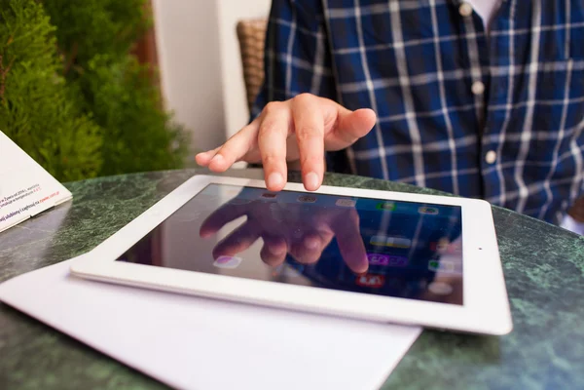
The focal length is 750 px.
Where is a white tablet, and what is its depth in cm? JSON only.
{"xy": [317, 253], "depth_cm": 42.5}
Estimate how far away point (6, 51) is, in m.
0.622
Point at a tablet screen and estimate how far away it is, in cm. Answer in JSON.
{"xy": [313, 243], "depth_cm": 43.9}
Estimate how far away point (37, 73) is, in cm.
65.0
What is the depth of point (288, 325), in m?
0.383
